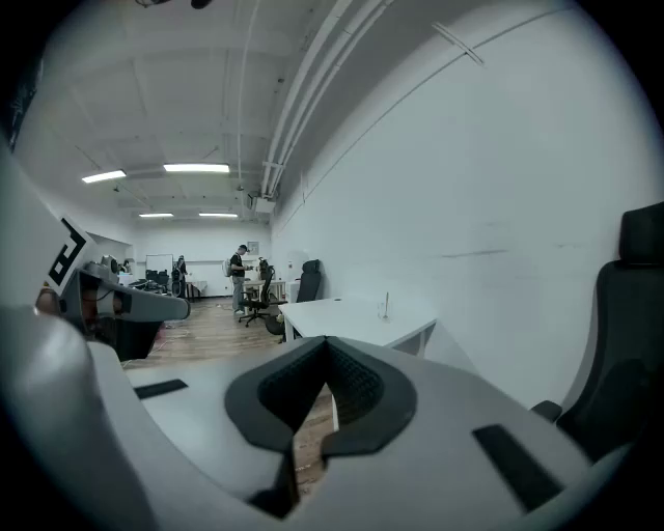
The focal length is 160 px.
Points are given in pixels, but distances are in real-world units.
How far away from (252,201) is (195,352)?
3.92 metres

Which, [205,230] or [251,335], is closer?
[251,335]

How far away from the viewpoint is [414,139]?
0.74 meters

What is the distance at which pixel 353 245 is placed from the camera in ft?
4.42

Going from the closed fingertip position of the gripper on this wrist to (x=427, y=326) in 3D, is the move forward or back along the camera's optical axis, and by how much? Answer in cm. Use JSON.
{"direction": "forward", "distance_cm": 55.3}

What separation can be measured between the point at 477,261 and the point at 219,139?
14.144 feet

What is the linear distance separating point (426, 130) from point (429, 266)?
0.78 meters

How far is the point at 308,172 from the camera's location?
91.36 inches

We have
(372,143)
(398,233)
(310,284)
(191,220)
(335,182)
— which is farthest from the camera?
(191,220)

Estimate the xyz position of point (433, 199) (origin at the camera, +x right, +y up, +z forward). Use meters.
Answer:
(0.529, 0.328, 0.703)

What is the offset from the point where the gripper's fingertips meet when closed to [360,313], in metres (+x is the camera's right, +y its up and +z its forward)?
(0.181, -0.254, 0.800)

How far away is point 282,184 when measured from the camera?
13.354 feet

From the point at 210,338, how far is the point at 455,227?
329.3 cm

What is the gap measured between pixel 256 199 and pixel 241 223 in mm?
2414

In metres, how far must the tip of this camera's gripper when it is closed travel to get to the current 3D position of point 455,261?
0.78

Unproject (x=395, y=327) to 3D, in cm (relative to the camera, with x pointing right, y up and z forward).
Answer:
(29.1, -29.3, 65.3)

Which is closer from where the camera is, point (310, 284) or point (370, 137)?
point (370, 137)

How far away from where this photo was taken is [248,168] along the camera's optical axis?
11.173 feet

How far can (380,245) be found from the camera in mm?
1066

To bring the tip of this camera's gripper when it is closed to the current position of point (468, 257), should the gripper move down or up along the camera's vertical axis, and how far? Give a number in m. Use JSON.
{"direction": "up", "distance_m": 0.075}

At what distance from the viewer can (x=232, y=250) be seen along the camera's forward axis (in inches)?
219.25

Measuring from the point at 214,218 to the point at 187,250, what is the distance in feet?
5.46

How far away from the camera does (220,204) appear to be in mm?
4656

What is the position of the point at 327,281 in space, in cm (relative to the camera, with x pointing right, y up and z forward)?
(-4.8, -22.2, 182.1)

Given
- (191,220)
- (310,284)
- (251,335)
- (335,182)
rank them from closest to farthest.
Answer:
(335,182) < (310,284) < (251,335) < (191,220)

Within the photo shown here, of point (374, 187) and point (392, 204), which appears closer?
point (392, 204)

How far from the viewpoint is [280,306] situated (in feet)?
3.89
